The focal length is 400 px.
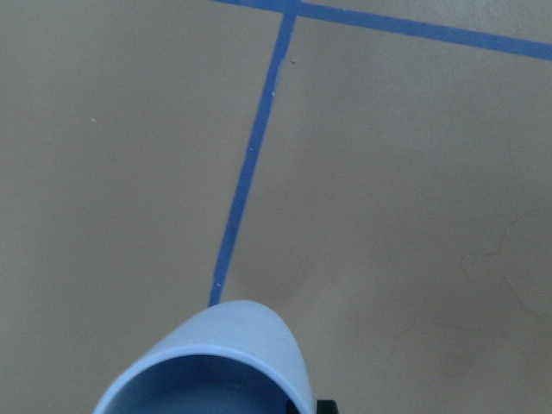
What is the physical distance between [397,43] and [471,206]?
12.0cm

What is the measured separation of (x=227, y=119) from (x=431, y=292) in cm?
18.5

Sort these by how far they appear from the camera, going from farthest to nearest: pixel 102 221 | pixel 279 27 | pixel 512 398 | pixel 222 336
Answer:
pixel 102 221
pixel 279 27
pixel 512 398
pixel 222 336

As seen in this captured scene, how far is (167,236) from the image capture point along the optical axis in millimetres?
299

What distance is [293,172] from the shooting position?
281 millimetres

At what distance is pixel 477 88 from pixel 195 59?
199mm

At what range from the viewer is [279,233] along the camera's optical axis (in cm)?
28.1

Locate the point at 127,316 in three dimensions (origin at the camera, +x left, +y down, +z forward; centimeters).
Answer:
(11.4, 8.5, 30.4)

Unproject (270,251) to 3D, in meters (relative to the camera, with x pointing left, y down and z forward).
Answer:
(0.004, 0.033, 0.282)

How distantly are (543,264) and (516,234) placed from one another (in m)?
0.024

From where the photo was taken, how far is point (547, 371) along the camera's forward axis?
24.4 centimetres

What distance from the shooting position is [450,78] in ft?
0.859

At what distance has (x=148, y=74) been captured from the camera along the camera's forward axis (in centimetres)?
30.7

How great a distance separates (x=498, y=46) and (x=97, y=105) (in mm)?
293

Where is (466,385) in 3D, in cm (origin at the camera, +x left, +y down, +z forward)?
(-12.1, 11.5, 25.3)

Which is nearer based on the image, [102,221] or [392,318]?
[392,318]

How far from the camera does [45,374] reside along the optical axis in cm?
31.7

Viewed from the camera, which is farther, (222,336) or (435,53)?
(435,53)

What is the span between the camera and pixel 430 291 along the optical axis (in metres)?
0.259

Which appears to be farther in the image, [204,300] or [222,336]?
[204,300]

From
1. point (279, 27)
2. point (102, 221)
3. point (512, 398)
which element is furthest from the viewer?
point (102, 221)

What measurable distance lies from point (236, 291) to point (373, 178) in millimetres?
125

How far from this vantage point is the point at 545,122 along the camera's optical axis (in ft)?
0.818
